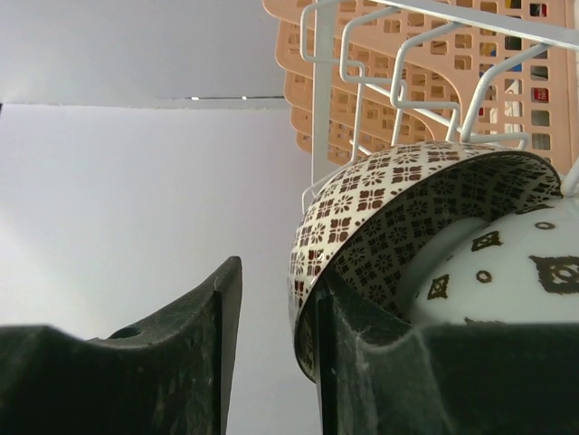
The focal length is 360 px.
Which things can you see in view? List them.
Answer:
Gripper fingers, patterned bowl, white dish with dark motifs, white wire rack, peach perforated plastic
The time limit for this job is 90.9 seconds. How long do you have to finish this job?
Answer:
90.9 seconds
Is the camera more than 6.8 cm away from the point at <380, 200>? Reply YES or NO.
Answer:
YES
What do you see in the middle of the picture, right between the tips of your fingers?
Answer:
The rim of a patterned bowl
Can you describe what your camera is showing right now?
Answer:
My dark gripper fingers are at a brown-and-white patterned bowl beside a white wire rack, with peach-coloured perforated plastic behind it and a plain pale surface on the left.
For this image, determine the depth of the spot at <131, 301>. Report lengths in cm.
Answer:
63 cm
